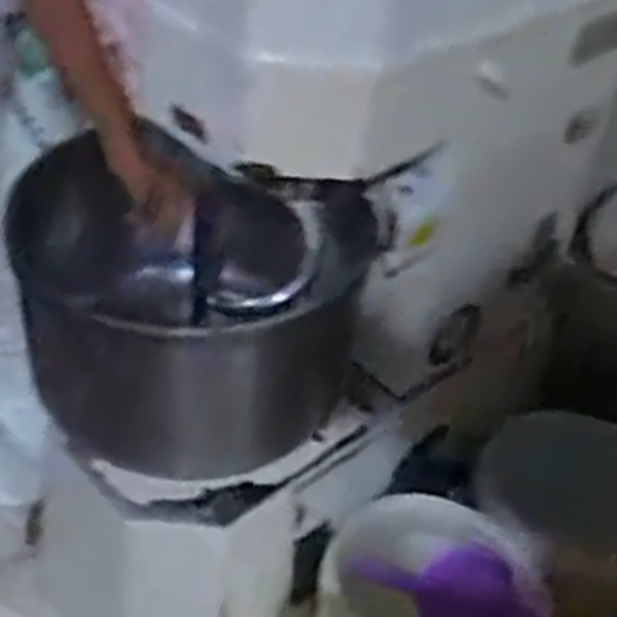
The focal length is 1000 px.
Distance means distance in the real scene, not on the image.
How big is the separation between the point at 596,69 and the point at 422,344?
0.461m

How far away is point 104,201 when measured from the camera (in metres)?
1.391

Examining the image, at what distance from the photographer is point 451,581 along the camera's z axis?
1.465m

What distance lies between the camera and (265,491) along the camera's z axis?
4.591 ft

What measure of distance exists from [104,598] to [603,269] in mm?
939

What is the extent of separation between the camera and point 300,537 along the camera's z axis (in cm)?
146.4

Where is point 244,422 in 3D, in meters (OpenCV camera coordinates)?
(-0.102, 0.179, 1.582)

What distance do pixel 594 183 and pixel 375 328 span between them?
38.6 cm

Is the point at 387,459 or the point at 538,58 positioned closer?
the point at 538,58

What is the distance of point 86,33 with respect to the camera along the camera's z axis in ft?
3.953

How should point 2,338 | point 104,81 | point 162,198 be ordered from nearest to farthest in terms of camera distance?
point 104,81 < point 162,198 < point 2,338

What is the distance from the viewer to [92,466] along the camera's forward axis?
1.350 meters

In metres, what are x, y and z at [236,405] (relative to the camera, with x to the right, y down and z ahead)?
(-0.114, 0.152, 1.567)

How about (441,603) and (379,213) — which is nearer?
(379,213)

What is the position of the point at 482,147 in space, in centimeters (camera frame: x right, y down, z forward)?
(22.4, -20.8, 131.1)

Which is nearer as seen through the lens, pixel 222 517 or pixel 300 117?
pixel 300 117

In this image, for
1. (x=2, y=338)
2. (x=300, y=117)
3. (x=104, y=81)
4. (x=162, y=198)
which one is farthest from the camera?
(x=2, y=338)

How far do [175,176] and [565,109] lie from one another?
0.538 meters

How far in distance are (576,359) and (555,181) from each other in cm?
33.8

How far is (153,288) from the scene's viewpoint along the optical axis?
149.2 cm

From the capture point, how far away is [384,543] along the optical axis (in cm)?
146.3

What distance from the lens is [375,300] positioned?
143.6cm

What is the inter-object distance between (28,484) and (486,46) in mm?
1006
